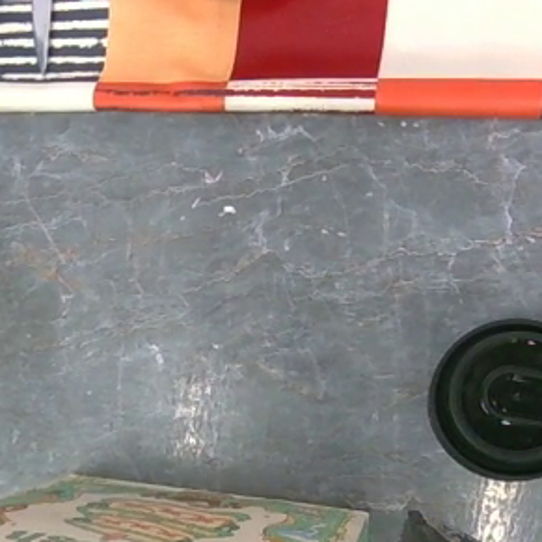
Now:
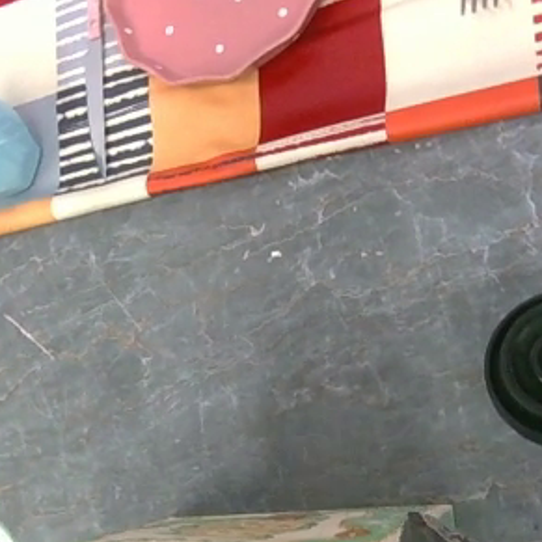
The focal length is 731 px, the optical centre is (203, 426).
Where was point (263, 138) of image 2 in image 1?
[236, 73]
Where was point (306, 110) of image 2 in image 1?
[290, 52]
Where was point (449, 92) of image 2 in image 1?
[449, 71]
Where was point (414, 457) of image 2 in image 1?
[339, 456]
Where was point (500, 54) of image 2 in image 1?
[511, 43]
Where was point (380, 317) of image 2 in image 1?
[330, 304]
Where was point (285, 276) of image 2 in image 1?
[236, 237]
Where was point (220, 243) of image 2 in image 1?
[169, 182]
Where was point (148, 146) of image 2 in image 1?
[100, 47]
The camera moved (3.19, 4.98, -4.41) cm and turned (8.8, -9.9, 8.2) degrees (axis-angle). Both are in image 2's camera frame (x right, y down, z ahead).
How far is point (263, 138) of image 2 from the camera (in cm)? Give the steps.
Match in image 1: (236, 73)
Lens distortion: small
Corrected for the turn = (236, 73) rotated by (-8.8, 9.9, -8.2) degrees = (317, 188)
Shift in x = 317 - 263 = 54 px
Pixels from centre = 317 - 203 = 114 px
Depth = (focal length * move right - pixels from centre * move ahead) / shift = (731 * 3.19 - 114 * (-4.41)) / 54 = (2331.89 - (-502.74)) / 54 = 2834.63 / 54 = 52.5 cm
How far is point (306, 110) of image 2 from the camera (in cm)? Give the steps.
Match in image 1: (290, 52)
Lens distortion: small
Corrected for the turn = (290, 52) rotated by (-8.8, 9.9, -8.2) degrees = (366, 159)
Shift in x = 366 - 306 = 60 px
Pixels from centre = 366 - 203 = 163 px
Depth = (focal length * move right - pixels from centre * move ahead) / shift = (731 * 3.19 - 163 * (-4.41)) / 60 = (2331.89 - (-718.83)) / 60 = 3050.72 / 60 = 50.8 cm
